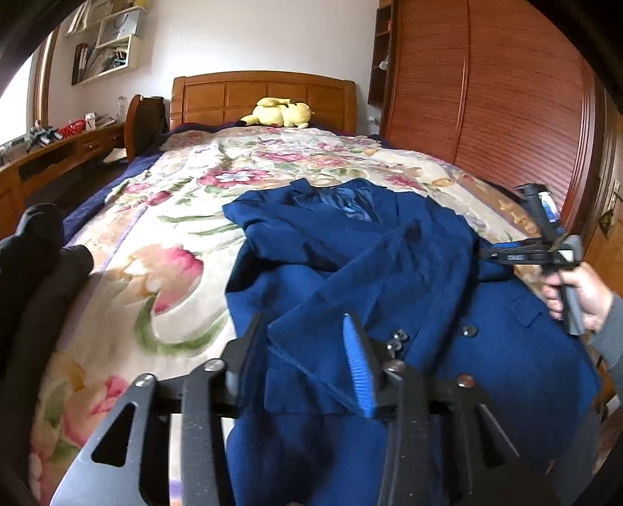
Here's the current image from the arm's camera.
What's the camera depth reading for the spot at (158, 195)?
Answer: Approximately 485 mm
What's the camera depth reading for the spot at (225, 95)?
Answer: Approximately 1350 mm
What's the camera depth reading for the spot at (388, 376)?
Answer: Approximately 71 mm
What's the camera depth reading for the spot at (463, 94)?
Answer: Approximately 787 mm
